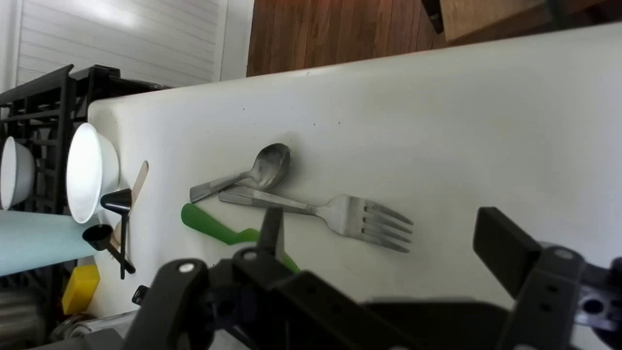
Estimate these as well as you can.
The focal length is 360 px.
the yellow sponge at (80, 289) actual length (cm): 8.7
camera proximity the yellow sponge at (80, 289) vs the metal fork at (342, 214): metal fork
the yellow sponge at (80, 289) - width (cm): 3.8
farther one between the green utensil at (209, 223) and the white bowl at (90, 172): white bowl
